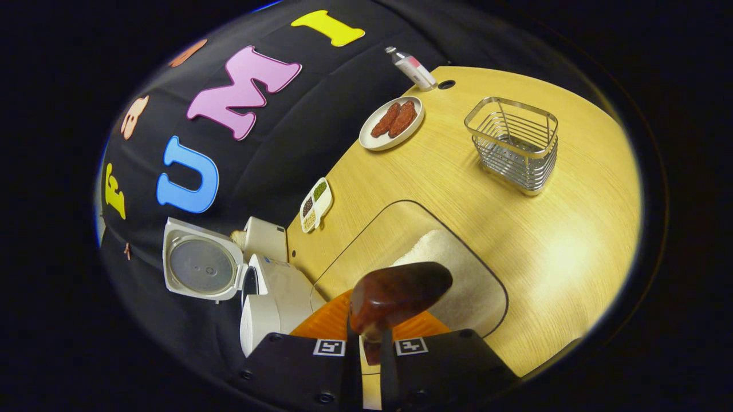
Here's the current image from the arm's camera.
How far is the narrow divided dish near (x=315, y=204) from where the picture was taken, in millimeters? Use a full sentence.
In this image, the depth of the narrow divided dish near (x=315, y=204) is roughly 531 millimeters.
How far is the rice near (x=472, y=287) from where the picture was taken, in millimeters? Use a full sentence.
In this image, the depth of the rice near (x=472, y=287) is roughly 181 millimeters.
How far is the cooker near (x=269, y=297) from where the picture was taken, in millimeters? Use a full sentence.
In this image, the depth of the cooker near (x=269, y=297) is roughly 217 millimeters.
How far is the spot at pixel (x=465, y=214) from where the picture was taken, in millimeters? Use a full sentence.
In this image, the depth of the spot at pixel (x=465, y=214) is roughly 229 millimeters.
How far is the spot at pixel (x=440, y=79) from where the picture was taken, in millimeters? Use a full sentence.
In this image, the depth of the spot at pixel (x=440, y=79) is roughly 392 millimeters.
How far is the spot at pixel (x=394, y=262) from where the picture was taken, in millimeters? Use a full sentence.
In this image, the depth of the spot at pixel (x=394, y=262) is roughly 277 millimeters.
